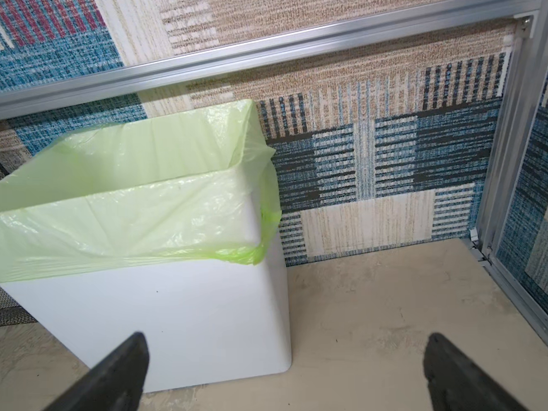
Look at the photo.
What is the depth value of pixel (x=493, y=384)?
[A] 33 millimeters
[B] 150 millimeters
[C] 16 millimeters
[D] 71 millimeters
D
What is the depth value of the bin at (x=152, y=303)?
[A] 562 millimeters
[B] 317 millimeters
B
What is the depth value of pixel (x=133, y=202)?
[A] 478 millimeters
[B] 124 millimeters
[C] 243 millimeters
C
